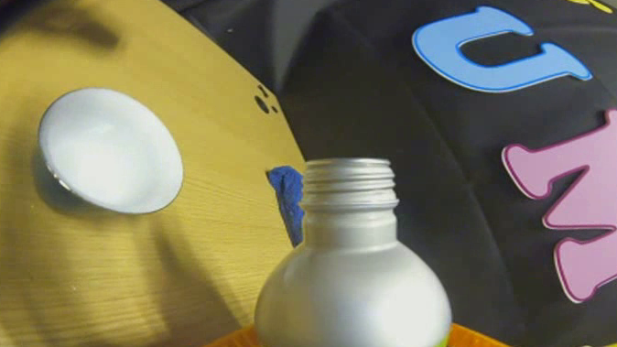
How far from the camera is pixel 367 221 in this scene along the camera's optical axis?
3.30 inches

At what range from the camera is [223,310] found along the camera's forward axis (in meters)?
0.164

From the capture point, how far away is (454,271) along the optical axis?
1.261ft

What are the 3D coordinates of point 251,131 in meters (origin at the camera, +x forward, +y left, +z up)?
(0.405, 0.086, 0.074)

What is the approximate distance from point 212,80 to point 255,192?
214mm

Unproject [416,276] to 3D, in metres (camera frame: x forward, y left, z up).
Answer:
(0.079, -0.035, -0.037)

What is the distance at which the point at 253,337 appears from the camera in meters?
0.106

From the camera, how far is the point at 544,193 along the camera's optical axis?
328 millimetres

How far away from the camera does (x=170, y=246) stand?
0.160 metres

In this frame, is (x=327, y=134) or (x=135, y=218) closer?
(x=135, y=218)

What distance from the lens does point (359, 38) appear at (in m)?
0.540

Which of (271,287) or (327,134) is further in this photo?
(327,134)

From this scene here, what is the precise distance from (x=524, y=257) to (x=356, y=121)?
418mm

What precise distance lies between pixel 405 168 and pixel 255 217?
29.3 cm

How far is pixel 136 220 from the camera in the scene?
0.145 m

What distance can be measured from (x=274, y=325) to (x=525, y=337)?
50.5 centimetres

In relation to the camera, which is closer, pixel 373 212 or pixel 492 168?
pixel 373 212
